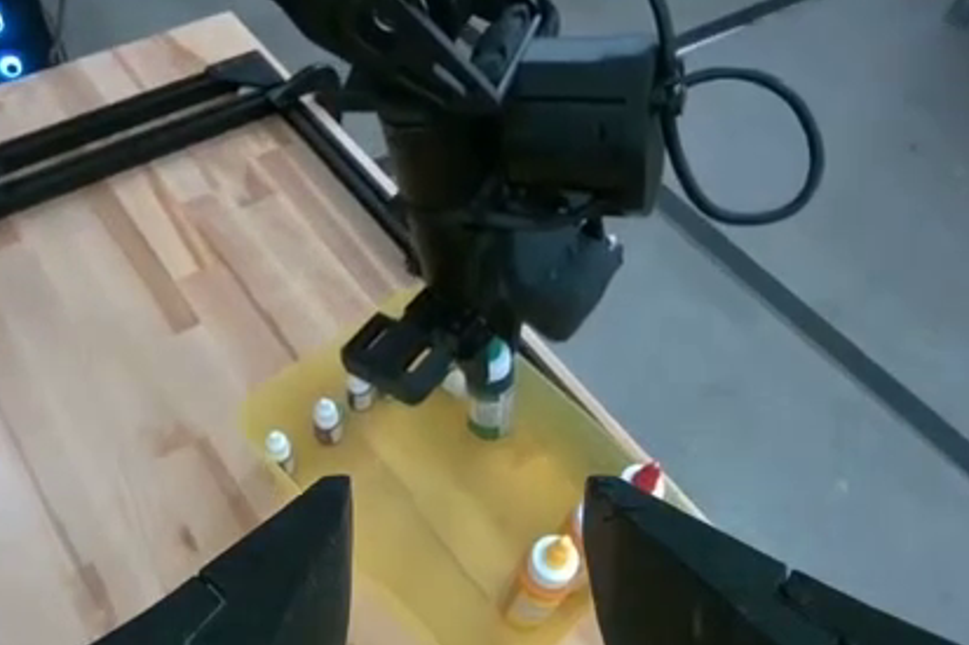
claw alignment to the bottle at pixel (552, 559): 0.069 meters right; 0.187 meters down
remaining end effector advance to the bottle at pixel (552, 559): 0.272 meters
